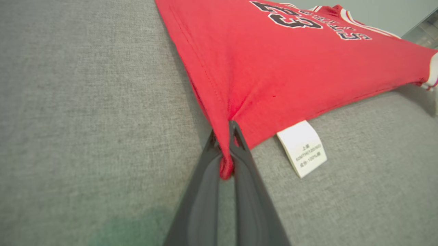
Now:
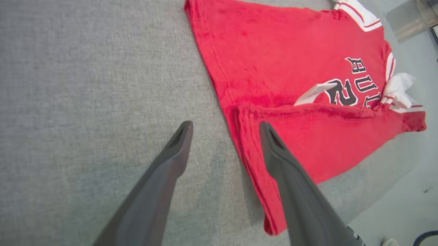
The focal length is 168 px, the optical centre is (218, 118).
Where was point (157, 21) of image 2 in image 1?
[140, 125]
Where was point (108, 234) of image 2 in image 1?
on the gripper
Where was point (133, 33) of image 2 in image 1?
[98, 155]
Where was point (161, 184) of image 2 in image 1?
moved
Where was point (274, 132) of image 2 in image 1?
moved
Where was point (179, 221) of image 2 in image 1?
out of view
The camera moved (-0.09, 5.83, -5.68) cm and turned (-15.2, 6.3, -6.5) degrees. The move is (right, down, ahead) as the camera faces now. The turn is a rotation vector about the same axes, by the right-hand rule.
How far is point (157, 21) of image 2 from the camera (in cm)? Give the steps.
Match in image 1: (140, 125)
Lens distortion: small
Corrected for the turn = (140, 125) rotated by (15.2, -6.3, 6.5) degrees = (115, 68)
Parallax in y = 68 − 21 = 47 px
Pixels from centre = 68 − 118 = -50 px
Depth = (focal length × move down − pixels from centre × move ahead) / parallax = (168 × 5.83 − (-50) × (-5.68)) / 47 = (979.44 − 284) / 47 = 695.44 / 47 = 14.8 cm
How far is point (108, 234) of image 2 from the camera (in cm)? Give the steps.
Match in image 1: it moves with the camera, so can't triangulate
Estimated depth ≈ 5.0 cm
